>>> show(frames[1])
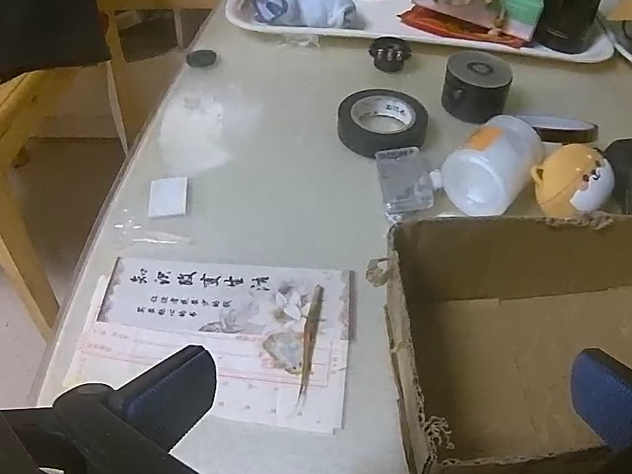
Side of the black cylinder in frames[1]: right.
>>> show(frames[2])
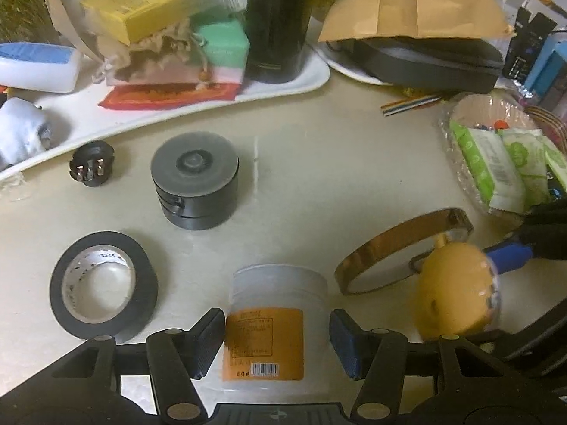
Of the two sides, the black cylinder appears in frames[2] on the left.
